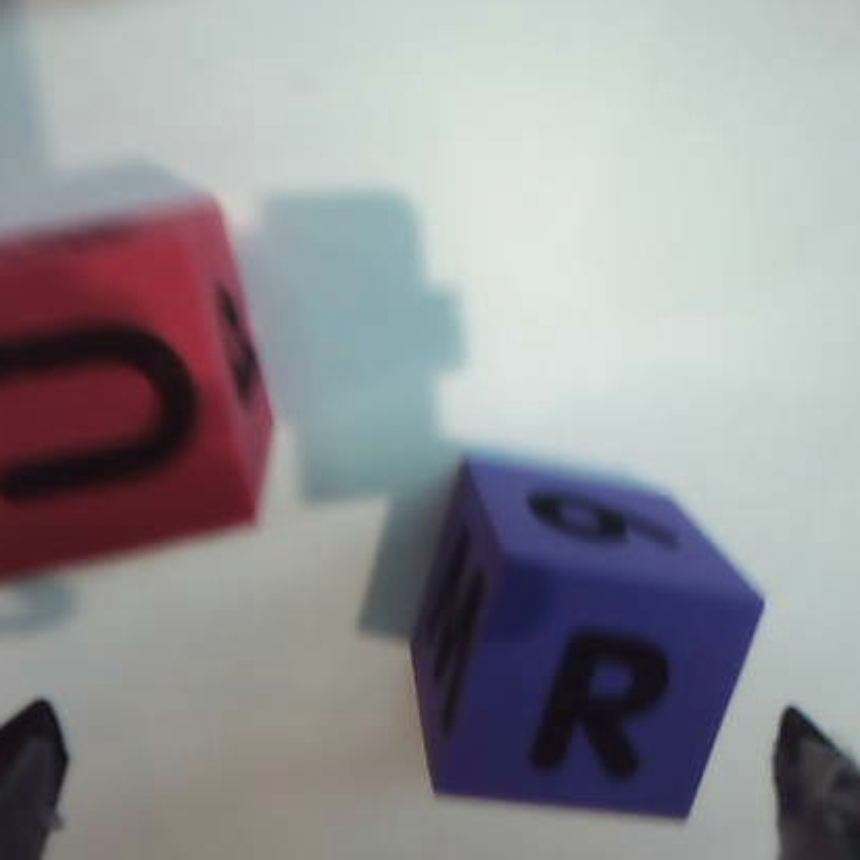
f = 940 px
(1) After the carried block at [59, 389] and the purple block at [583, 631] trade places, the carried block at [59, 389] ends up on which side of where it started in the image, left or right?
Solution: right
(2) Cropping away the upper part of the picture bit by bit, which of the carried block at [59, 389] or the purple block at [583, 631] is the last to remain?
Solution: the purple block
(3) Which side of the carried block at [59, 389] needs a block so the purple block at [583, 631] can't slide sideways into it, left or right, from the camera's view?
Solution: right
